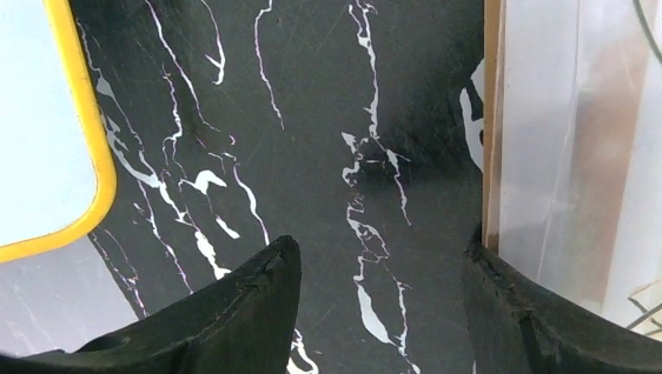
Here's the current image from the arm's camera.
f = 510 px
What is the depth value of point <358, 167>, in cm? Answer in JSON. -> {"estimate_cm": 15.2}
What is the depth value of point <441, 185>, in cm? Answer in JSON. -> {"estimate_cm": 14.0}
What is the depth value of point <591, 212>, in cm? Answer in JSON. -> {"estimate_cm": 11.8}
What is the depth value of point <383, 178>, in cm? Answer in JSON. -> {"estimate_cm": 14.9}
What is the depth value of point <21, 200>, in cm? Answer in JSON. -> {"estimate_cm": 17.1}
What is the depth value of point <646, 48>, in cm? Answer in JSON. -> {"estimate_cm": 9.5}
